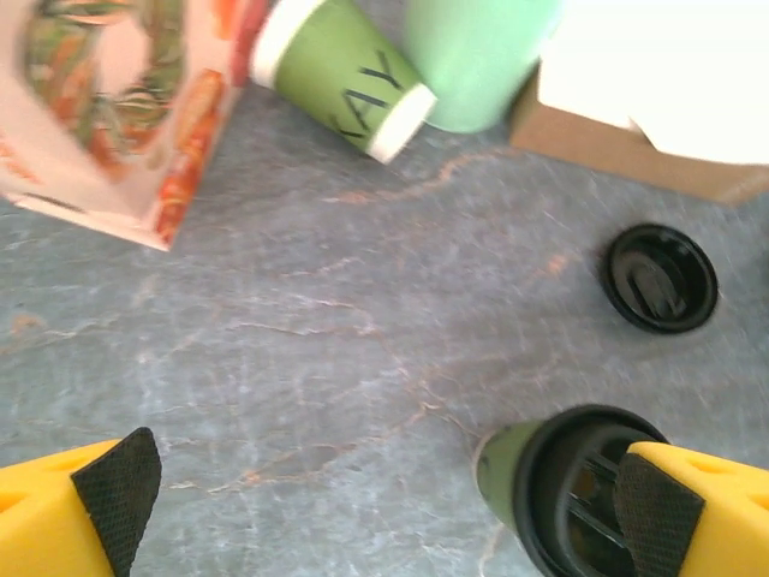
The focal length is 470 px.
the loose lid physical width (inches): 3.5
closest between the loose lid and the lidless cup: lidless cup
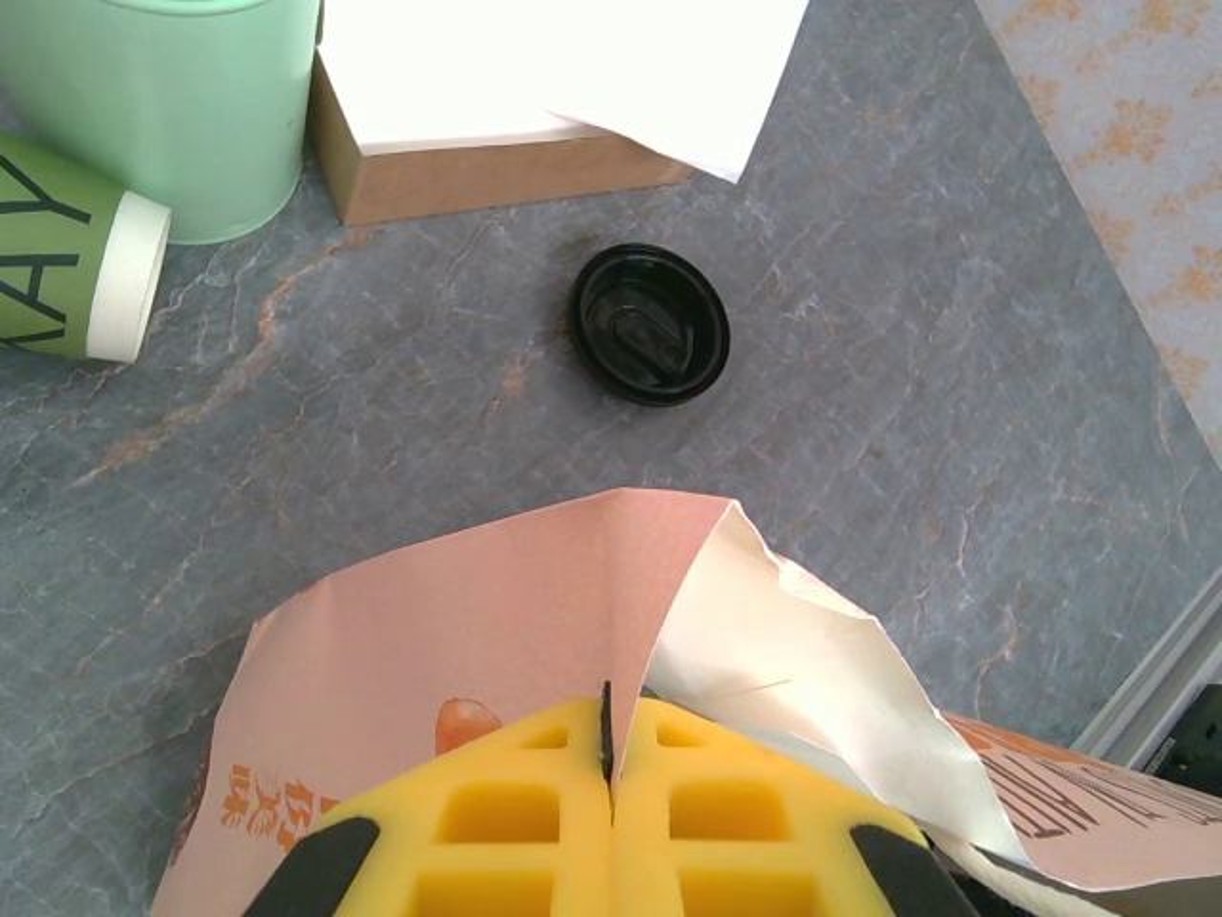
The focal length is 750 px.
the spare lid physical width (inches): 3.5
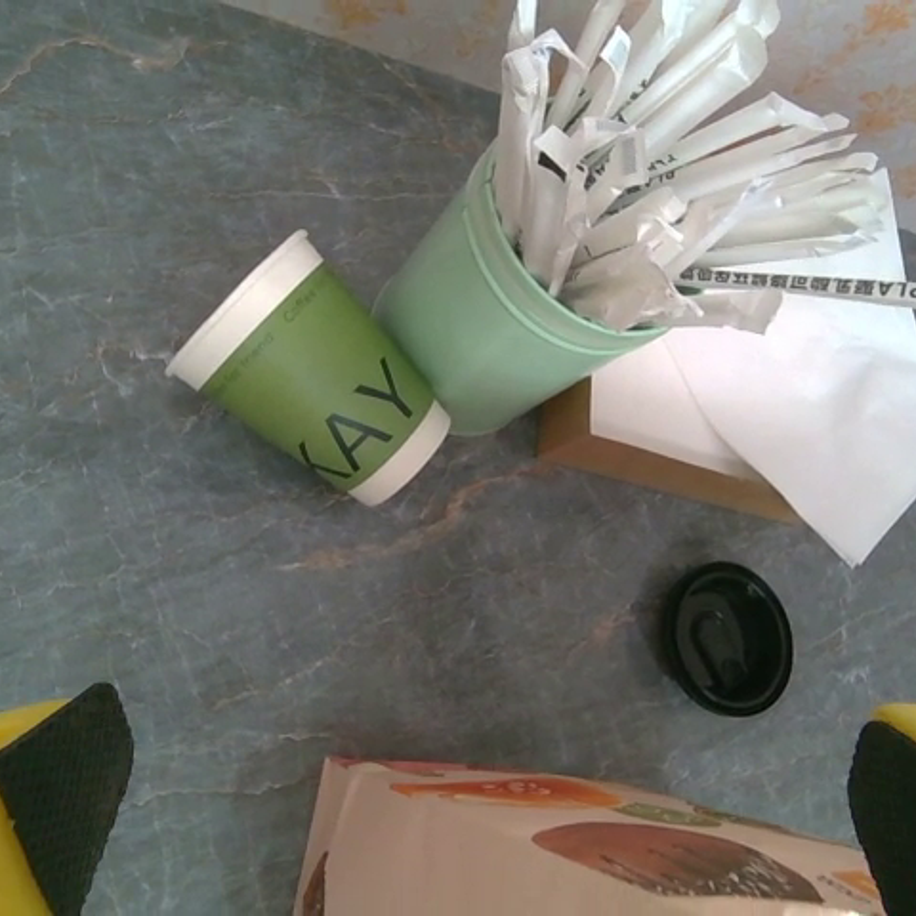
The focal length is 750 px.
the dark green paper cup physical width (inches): 2.8
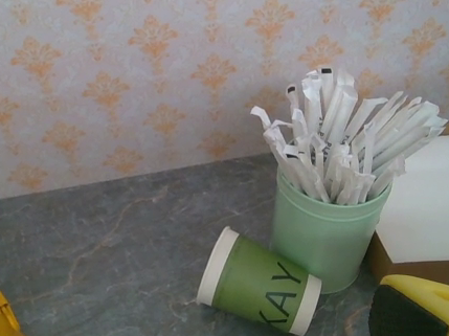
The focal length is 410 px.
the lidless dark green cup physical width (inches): 2.9
